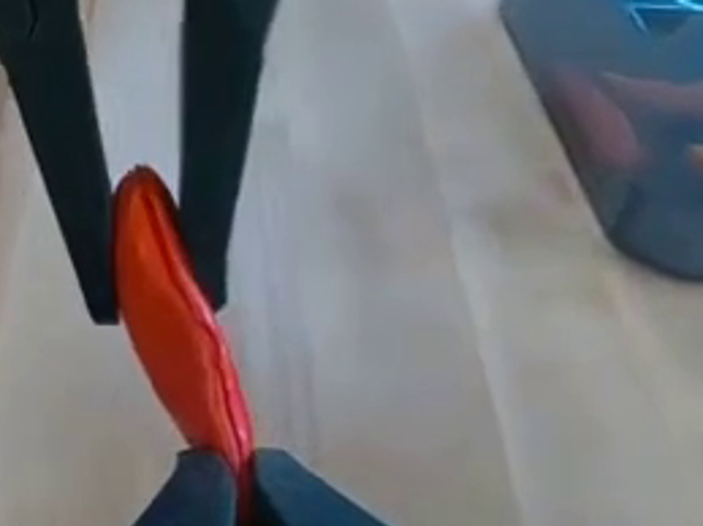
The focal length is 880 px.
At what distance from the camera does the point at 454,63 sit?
362mm

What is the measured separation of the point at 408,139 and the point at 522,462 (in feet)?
0.43

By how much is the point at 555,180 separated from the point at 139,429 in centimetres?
17.0

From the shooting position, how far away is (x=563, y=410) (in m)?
0.24

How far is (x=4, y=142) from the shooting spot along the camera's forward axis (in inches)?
11.23

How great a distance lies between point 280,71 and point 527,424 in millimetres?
170

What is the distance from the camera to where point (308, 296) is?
257 mm

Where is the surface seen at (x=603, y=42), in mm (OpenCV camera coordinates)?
(75, -67, 298)

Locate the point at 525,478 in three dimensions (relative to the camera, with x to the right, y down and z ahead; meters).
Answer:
(0.041, 0.053, 0.225)

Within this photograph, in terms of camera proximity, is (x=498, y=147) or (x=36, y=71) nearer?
(x=36, y=71)

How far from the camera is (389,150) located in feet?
1.03

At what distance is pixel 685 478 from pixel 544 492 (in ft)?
0.12

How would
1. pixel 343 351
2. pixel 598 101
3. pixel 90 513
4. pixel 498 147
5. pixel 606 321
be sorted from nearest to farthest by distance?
pixel 90 513, pixel 343 351, pixel 606 321, pixel 598 101, pixel 498 147

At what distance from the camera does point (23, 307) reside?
0.23m

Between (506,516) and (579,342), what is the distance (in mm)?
64

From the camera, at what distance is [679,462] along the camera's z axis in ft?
0.78

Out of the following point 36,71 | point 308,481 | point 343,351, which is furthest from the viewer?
point 343,351

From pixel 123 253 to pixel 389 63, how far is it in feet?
0.82

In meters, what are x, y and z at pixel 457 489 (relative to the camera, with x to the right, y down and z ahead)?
(0.025, 0.055, 0.218)

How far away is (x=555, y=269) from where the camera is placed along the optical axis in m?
0.28

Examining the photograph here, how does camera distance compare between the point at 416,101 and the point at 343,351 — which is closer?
the point at 343,351

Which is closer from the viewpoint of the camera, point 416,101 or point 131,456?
point 131,456

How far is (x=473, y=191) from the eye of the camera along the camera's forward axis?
30.5cm
